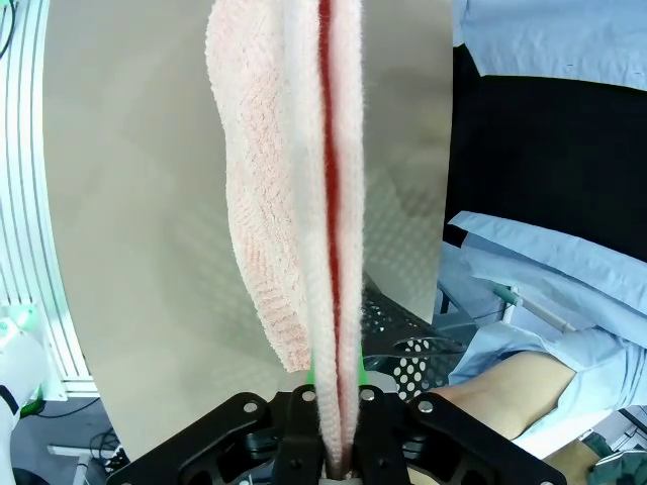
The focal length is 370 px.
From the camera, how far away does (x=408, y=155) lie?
52.0 centimetres

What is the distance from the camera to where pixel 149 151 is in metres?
0.419

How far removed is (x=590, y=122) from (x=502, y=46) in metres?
0.155

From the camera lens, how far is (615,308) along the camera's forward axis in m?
0.306

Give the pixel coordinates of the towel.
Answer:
[324,232]

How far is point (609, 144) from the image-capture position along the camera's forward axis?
310mm

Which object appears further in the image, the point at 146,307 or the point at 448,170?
the point at 448,170

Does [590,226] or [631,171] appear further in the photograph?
[590,226]

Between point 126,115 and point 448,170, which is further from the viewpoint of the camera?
point 448,170

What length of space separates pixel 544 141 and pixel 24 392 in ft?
3.067

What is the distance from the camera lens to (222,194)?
464 millimetres

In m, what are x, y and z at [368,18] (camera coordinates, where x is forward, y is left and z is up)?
(0.440, -0.061, 0.323)

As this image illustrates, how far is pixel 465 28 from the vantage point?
16.39 inches

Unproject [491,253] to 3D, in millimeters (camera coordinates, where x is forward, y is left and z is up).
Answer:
(480, -235, -5)

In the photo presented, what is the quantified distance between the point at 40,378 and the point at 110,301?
0.346 metres

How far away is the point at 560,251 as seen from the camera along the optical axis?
378 millimetres

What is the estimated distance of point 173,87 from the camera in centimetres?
40.3

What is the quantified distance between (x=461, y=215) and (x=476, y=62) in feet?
0.757
